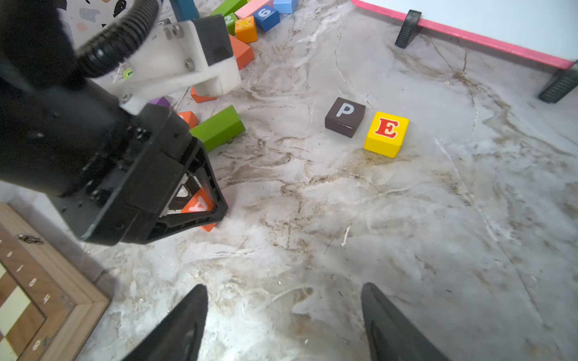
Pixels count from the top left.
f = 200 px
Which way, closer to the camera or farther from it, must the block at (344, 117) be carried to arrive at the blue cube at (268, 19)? farther
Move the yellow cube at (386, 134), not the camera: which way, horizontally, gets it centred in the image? left
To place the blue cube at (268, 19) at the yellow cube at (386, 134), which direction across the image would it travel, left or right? right
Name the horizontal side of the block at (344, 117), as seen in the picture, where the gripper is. left
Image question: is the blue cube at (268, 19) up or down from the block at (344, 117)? up
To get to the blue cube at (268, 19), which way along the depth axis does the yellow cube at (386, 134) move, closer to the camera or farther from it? farther
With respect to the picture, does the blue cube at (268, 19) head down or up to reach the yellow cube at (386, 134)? down
